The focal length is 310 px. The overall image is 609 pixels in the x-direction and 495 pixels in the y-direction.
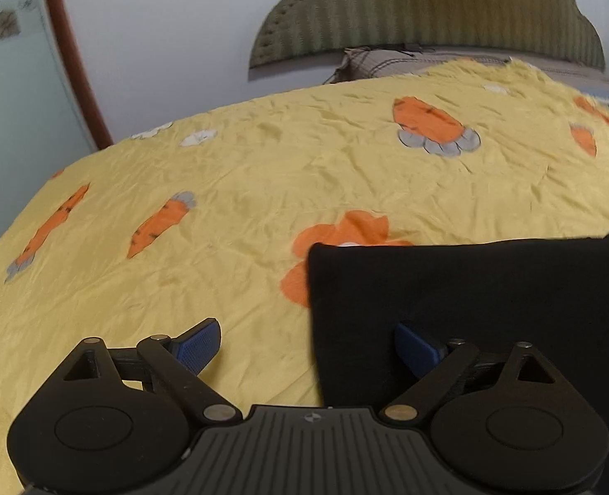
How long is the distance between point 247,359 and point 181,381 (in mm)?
101

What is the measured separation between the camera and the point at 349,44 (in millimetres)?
1003

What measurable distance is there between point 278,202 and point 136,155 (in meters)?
0.353

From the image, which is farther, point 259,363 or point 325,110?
point 325,110

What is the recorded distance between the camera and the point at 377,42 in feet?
3.271

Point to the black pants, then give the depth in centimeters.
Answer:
(481, 304), 14.1 centimeters

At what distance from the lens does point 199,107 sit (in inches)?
45.08

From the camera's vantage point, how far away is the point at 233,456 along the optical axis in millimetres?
47

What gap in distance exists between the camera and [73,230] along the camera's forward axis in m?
0.323

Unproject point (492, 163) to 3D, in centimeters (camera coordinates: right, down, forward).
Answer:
(19.3, -8.6, 26.7)

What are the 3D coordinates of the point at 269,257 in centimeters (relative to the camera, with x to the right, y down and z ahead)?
(-2.5, 0.7, 22.7)

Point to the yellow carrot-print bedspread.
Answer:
[253,188]

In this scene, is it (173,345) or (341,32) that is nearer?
(173,345)

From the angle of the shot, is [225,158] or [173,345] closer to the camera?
[173,345]

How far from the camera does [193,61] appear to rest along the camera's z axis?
1.013 metres

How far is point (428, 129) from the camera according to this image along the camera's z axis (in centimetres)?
33.4

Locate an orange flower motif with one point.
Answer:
[344,238]

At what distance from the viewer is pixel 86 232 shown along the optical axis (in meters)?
0.310

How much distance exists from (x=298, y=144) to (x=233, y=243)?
6.79 inches

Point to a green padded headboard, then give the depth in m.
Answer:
(431, 18), 0.914 m

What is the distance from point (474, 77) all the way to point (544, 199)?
1.518ft
